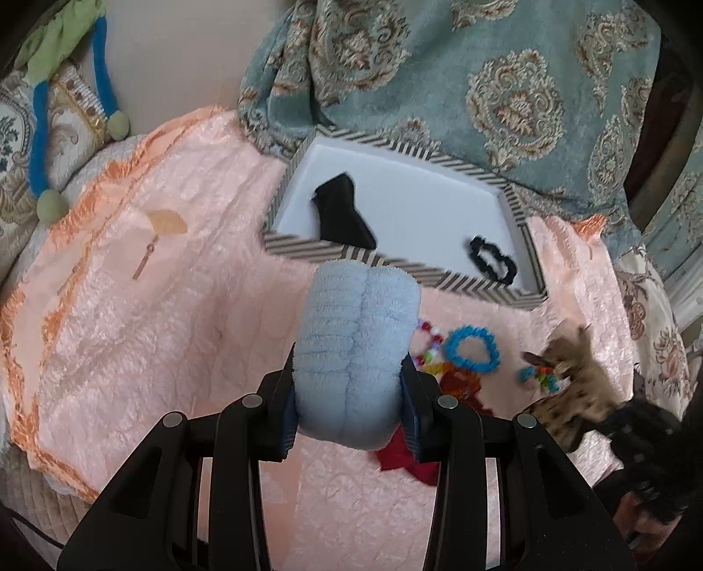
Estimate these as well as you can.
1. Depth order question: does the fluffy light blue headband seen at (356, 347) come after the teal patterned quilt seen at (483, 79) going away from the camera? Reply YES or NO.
NO
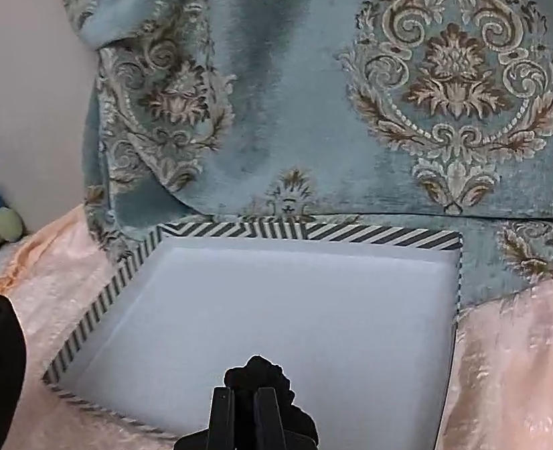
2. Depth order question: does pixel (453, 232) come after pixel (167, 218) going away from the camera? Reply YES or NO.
NO
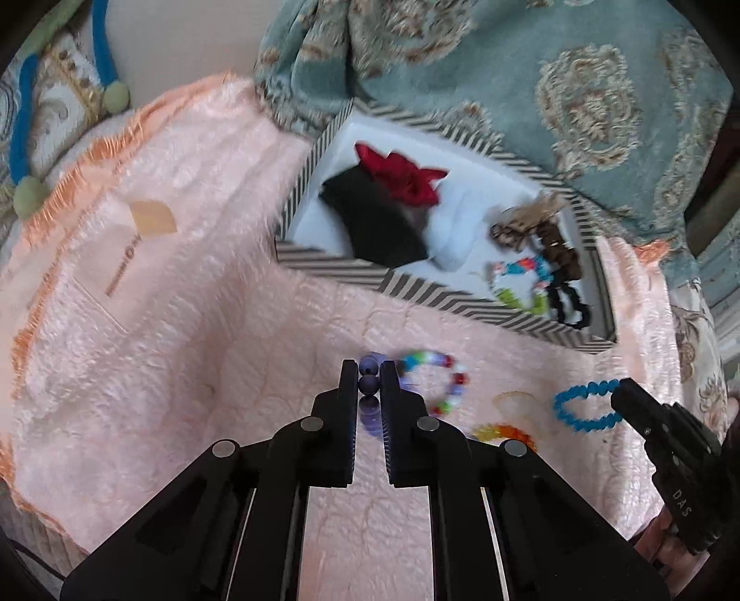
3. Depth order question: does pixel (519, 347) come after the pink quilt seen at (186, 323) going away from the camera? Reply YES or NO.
YES
